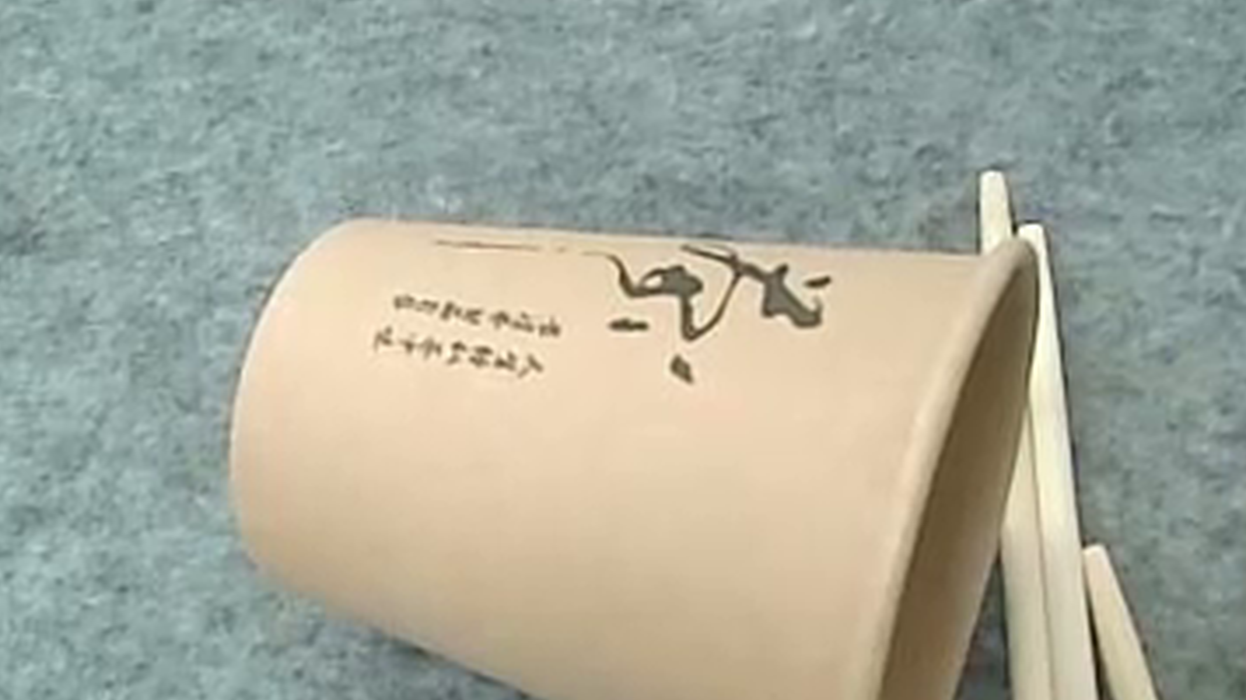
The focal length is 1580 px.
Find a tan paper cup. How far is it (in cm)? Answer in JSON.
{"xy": [673, 484], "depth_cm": 15.4}
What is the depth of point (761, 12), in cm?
28.9
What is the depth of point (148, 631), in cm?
23.3
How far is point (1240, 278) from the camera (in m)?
0.250
